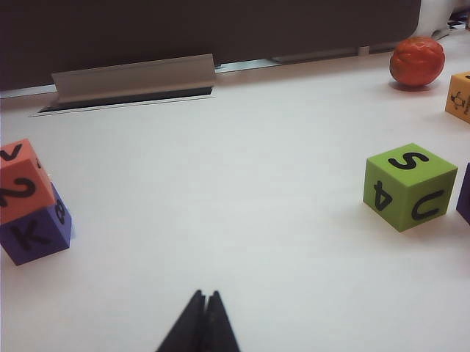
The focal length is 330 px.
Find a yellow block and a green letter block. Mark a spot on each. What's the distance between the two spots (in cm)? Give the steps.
Yellow block: pixel (459, 96), depth ≈ 43.0 cm
Green letter block: pixel (408, 186), depth ≈ 26.3 cm
Gap in the image plane ≈ 18.6 cm
Depth gap = 43.0 - 26.3 = 16.7 cm
Distance = √(gap in the image plane² + depth gap²) = √(18.6² + 16.7²) = 25.0 cm
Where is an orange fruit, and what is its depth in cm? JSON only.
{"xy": [416, 61], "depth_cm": 49.6}
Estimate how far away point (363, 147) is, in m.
0.41
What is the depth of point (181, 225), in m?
0.34
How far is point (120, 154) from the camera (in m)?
0.49
